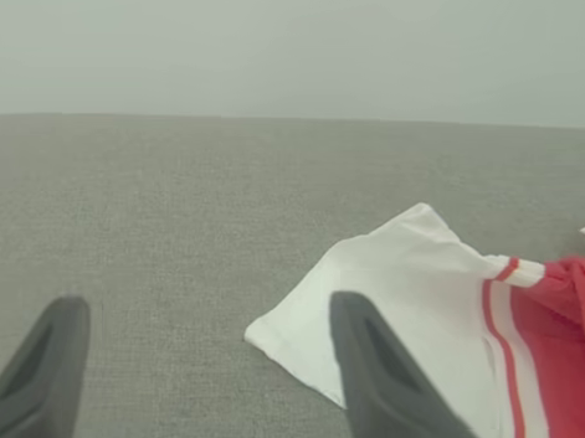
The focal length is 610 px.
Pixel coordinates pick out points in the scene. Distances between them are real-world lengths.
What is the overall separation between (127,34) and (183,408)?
50.2cm

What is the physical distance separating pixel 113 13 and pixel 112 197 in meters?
0.340

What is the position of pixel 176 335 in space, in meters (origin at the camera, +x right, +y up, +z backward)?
(-0.054, -0.054, -0.274)

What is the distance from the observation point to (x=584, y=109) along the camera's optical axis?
2.392ft

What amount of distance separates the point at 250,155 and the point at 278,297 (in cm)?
16.0

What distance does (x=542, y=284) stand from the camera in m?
0.260

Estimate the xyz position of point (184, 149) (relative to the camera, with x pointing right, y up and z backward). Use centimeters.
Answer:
(-7.9, 4.9, -43.9)

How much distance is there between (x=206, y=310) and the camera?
0.953 ft

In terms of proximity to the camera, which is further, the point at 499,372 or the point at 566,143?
the point at 566,143

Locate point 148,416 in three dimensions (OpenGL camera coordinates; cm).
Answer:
(-5.9, -8.0, -23.8)

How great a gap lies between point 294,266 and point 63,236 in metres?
0.130

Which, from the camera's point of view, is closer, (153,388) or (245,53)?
(153,388)

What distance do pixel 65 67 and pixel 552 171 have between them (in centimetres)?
49.1

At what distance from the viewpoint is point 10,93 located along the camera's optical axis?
26.17 inches

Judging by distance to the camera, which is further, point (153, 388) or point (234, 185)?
point (234, 185)

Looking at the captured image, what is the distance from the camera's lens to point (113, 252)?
32.1cm

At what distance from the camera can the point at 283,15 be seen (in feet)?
2.129

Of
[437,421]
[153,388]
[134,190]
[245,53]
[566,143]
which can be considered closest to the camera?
[437,421]

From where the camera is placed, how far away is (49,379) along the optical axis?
78mm

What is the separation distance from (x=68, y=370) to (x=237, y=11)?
23.92 inches

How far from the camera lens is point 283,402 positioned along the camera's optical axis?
25.2 centimetres

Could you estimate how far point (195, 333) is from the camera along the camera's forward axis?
27.7 cm

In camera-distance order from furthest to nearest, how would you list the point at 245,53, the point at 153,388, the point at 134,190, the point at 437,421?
the point at 245,53 > the point at 134,190 > the point at 153,388 > the point at 437,421
